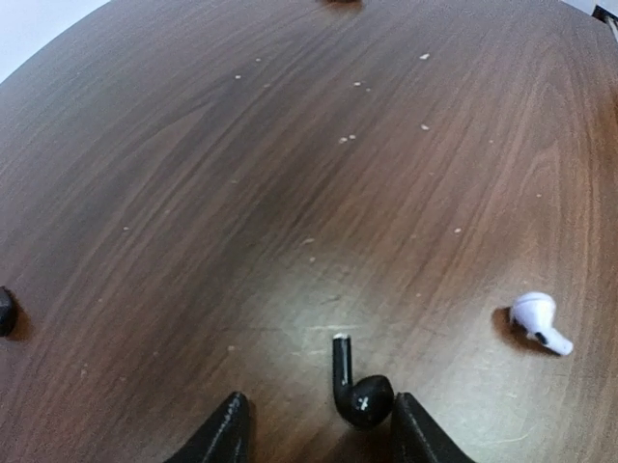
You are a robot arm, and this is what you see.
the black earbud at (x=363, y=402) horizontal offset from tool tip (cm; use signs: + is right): 1.3
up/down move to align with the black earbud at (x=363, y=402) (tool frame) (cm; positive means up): 0.4
